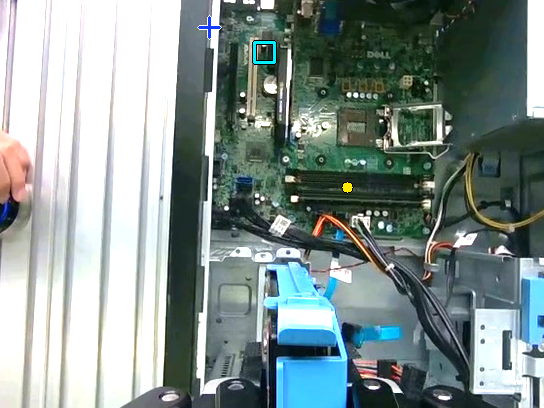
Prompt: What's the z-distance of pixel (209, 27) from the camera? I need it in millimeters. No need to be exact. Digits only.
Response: 271

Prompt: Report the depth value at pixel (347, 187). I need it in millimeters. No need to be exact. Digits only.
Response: 416

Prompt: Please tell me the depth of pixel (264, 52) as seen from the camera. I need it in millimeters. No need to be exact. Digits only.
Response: 425

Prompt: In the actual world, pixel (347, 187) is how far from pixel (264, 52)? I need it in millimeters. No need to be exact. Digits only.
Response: 174

